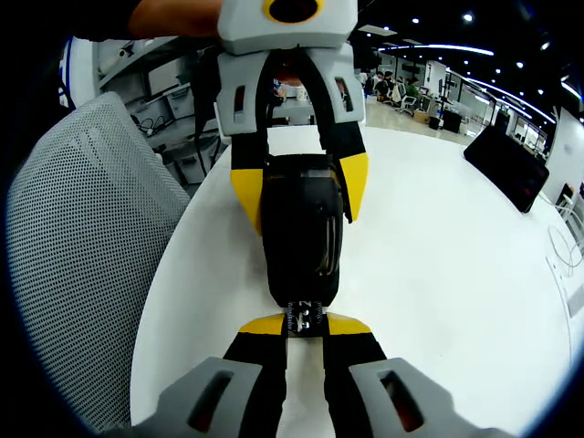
**Question:** Give me the range from the camera to the small ribbed metal end hook seen at (304,318). Report lengths in mm.
**Answer:** 114

**Question:** From the camera, how far is the surface at (401,125)? Report lengths in mm.
**Answer:** 3062

**Question:** how far is the surface at (232,130) from the small ribbed metal end hook seen at (304,318) in real life
Report lengths in mm.
**Answer:** 125

**Question:** Tell me the distance between the camera and the surface at (305,97). Report lengths in mm.
**Answer:** 913

**Question:** camera to the surface at (235,273) distance pls
Report lengths in mm.
**Answer:** 152

**Question:** I'd like to know the distance between the surface at (305,97) and the surface at (411,195). Report lengths in mm.
**Answer:** 969

**Question:** How far does the surface at (411,195) lie from the point of view of this shot? Report lengths in mm.
**Answer:** 222

**Question:** Determine whether the surface at (232,130) is positioned farther from the camera than the surface at (401,251). True or false?
**Answer:** False

